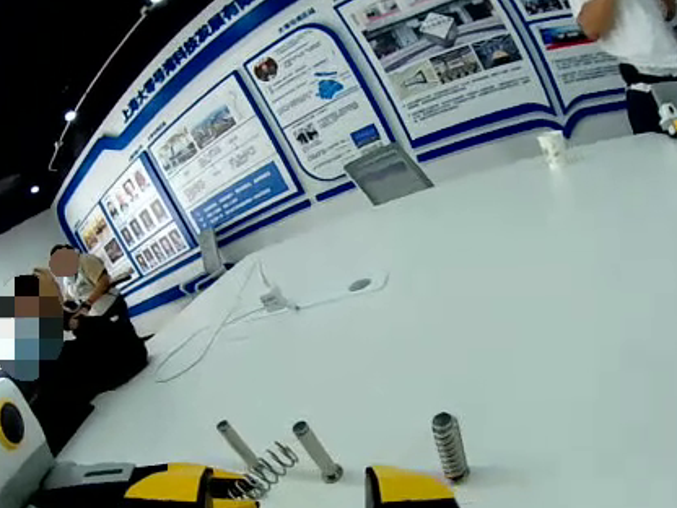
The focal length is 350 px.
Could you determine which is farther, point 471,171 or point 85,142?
point 85,142

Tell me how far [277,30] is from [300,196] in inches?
48.94

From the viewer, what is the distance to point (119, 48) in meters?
2.193

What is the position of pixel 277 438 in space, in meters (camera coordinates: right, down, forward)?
(-0.055, 0.173, 0.285)

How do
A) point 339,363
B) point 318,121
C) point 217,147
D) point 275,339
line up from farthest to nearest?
1. point 217,147
2. point 318,121
3. point 275,339
4. point 339,363

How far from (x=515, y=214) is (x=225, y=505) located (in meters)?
0.596

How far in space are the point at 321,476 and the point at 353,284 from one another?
0.372 metres

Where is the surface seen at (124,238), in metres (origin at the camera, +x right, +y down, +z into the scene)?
(-2.375, -0.253, 3.315)

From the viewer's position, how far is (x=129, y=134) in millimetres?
2689

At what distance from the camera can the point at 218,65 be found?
2.182 metres

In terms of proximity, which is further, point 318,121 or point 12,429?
point 318,121

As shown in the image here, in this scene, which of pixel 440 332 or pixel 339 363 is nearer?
pixel 440 332

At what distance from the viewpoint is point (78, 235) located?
142.66 inches

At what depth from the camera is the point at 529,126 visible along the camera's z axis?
1.760 metres

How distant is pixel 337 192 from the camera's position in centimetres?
238.0

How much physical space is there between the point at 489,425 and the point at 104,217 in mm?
4172

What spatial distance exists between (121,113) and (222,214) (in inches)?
59.03

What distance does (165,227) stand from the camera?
3049 mm

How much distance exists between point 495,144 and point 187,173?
237.2cm

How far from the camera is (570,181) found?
0.579m

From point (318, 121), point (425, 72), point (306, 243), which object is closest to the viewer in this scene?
point (306, 243)

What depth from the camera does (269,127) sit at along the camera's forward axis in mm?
2309

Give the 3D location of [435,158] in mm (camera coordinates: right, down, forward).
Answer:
(619, -613, 2063)
